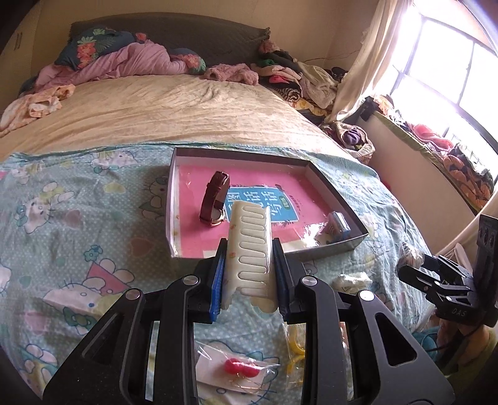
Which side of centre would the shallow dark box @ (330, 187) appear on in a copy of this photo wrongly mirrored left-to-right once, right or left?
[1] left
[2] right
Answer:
[1] left
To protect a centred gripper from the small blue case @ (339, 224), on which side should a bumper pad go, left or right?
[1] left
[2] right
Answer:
[2] right
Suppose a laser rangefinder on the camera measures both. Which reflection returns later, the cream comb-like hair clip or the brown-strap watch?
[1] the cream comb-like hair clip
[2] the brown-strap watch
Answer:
[2] the brown-strap watch
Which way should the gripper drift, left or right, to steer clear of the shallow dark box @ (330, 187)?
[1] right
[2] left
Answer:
[2] left
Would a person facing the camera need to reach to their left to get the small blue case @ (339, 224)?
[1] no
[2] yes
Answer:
[2] yes
